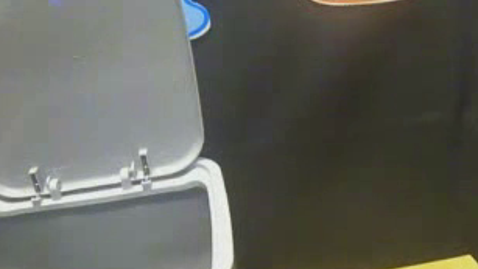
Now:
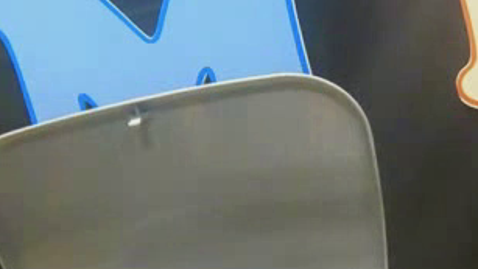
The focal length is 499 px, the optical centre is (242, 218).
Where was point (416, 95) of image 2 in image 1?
out of view
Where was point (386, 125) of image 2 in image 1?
[241, 16]
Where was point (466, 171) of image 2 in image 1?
[309, 56]
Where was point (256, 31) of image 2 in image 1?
out of view
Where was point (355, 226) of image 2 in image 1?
[171, 47]
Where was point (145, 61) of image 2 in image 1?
out of view
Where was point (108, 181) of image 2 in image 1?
[12, 19]
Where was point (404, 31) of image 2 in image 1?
out of view
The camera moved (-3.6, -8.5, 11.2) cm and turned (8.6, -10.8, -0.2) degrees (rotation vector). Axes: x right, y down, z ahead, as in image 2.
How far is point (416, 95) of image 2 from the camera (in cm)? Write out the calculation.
In image 1: out of view, so can't triangulate
Estimated depth ≈ 46.0 cm
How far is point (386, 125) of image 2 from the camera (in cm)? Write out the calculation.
In image 1: (241, 16)
Lens distortion: too large to triangulate
Estimated depth ≈ 47.1 cm
